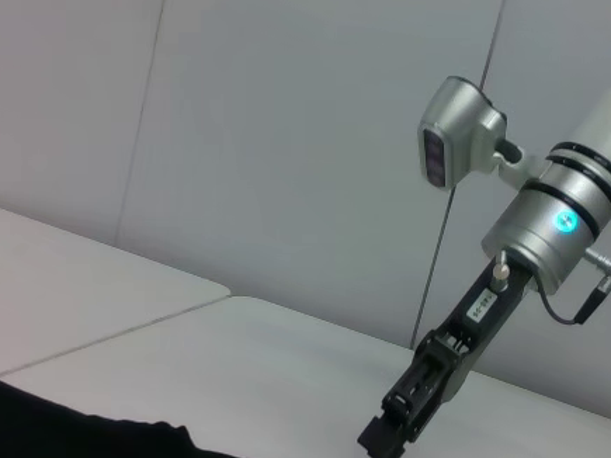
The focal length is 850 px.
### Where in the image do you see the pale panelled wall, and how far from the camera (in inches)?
309,87, 34 inches

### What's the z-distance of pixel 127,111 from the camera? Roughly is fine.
36 inches.

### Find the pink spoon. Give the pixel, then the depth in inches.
I can't find the pink spoon in this picture.

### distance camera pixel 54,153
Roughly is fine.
37 inches.

